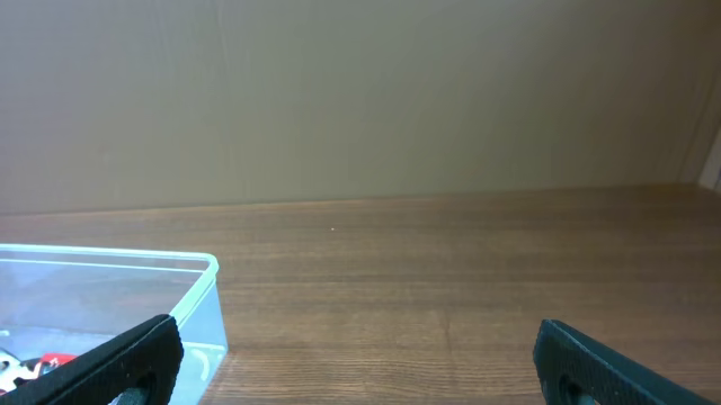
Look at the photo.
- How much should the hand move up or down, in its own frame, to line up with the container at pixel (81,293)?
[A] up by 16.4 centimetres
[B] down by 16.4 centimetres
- [B]
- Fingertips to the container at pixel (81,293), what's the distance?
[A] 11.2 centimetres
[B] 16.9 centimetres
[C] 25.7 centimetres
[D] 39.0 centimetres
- [D]
